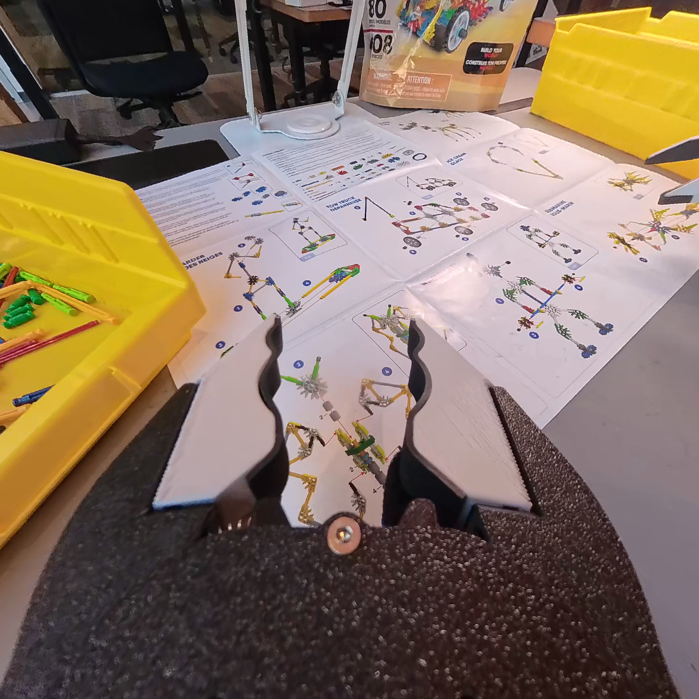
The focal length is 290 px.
1. What's the z-distance of the point at <617, 562> from the camera?
5.2 centimetres.
2. From where this photo was taken, how far away is the point at <346, 506>?
15.4 centimetres.
3. Which of the point at <44, 68> or the point at <28, 584> is the shorter distance from the camera?
The point at <28, 584>.
4. depth of the point at <317, 334> relative to the point at <441, 668>, how much more
18.0 centimetres.
5. Estimate the distance from the camera to the point at <440, 403>.
8.5 centimetres.
6. Report the point-to-point distance between the point at <28, 584> and the point at <44, 68>.
412.3 centimetres.
